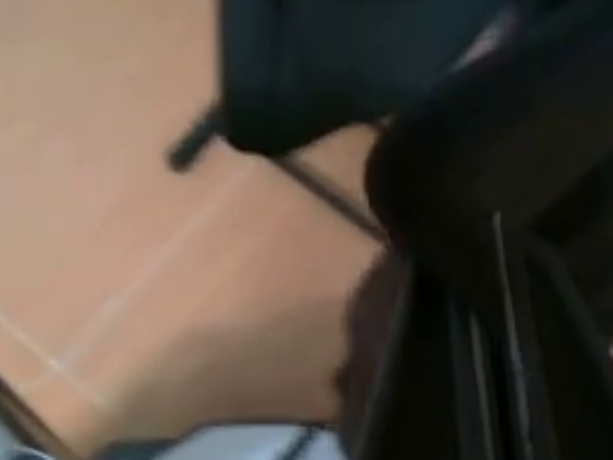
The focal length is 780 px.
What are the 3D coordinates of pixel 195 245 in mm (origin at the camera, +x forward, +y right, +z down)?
(1411, -182, 30)

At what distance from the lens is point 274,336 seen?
1344mm

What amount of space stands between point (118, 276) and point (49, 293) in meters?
0.11

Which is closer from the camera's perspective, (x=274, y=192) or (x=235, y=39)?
(x=235, y=39)

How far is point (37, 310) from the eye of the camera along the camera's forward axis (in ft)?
4.47

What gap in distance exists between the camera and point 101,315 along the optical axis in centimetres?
136.2

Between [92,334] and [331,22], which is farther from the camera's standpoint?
[92,334]

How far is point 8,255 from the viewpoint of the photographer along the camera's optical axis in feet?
4.59

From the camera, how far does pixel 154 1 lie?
1598 mm

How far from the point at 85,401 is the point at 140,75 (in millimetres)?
612

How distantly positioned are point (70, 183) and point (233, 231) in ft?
0.97

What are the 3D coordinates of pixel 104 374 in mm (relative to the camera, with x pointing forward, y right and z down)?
(1321, -318, 239)

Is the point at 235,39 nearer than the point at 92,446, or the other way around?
the point at 235,39

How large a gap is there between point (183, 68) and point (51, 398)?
0.65m

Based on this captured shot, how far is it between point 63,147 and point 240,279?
15.84 inches

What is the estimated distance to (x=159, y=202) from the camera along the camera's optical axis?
4.732ft

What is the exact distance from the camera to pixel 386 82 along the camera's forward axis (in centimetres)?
71.3

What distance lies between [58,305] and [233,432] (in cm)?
46.9

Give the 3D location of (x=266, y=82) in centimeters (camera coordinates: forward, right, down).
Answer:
(65.6, -2.7, -11.8)

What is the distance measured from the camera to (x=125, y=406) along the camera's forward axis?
130.3 cm

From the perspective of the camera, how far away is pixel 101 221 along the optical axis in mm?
1426
